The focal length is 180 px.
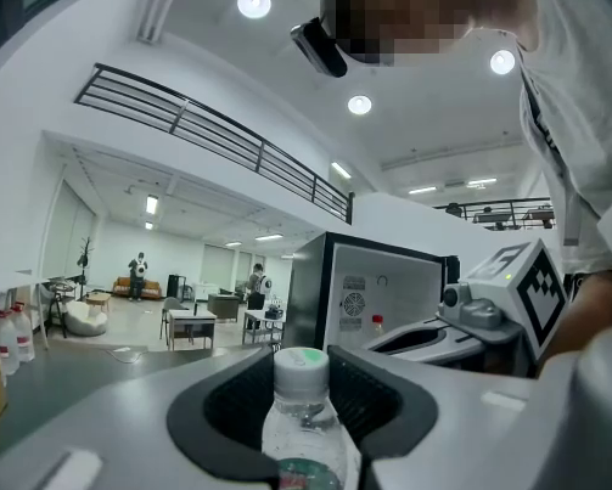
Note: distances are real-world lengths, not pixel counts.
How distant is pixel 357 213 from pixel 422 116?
11.377 feet

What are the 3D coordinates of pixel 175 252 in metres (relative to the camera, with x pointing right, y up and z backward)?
(-4.700, -0.209, -5.785)

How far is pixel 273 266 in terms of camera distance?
808.7 centimetres

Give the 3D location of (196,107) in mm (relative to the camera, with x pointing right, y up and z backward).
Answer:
(-1766, 2302, -2371)

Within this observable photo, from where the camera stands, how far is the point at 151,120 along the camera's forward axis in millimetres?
1871

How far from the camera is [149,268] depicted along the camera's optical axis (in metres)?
5.11

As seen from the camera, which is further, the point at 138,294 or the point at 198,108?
the point at 138,294

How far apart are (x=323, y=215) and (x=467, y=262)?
10.942 feet

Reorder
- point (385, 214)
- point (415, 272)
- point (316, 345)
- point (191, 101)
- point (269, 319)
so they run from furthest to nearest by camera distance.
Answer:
point (385, 214), point (191, 101), point (269, 319), point (415, 272), point (316, 345)

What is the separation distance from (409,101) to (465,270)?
14.418ft

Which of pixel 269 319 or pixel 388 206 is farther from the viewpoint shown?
pixel 388 206

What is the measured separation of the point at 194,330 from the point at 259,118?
13.524 ft

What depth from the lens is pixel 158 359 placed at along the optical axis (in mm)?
1606

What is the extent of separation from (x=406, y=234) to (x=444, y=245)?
0.90m

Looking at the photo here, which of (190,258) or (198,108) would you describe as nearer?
(198,108)

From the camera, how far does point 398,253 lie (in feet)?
1.50

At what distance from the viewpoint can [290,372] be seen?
84 millimetres

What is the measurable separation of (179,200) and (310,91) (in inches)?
156.79

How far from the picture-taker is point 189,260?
6.08 metres

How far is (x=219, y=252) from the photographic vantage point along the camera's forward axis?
6.52m

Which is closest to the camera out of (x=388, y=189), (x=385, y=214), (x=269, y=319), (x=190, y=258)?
(x=269, y=319)

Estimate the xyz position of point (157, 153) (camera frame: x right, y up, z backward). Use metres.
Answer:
(-1.891, 1.214, -1.850)

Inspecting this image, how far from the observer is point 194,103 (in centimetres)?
230.9
